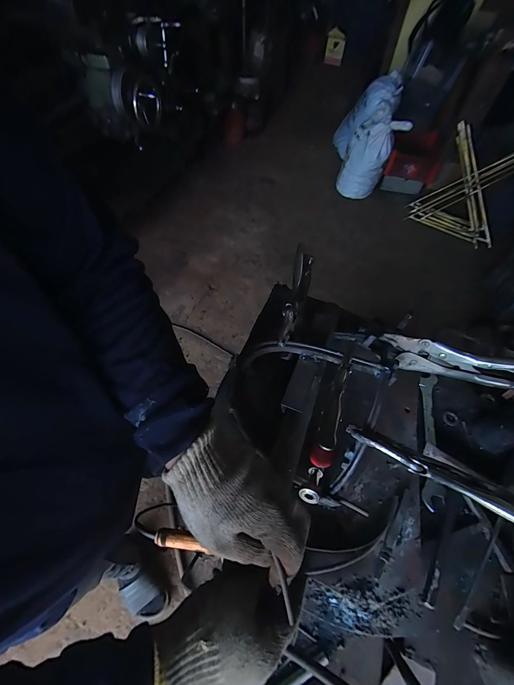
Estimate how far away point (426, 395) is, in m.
0.441
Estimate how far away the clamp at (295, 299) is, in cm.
41.0
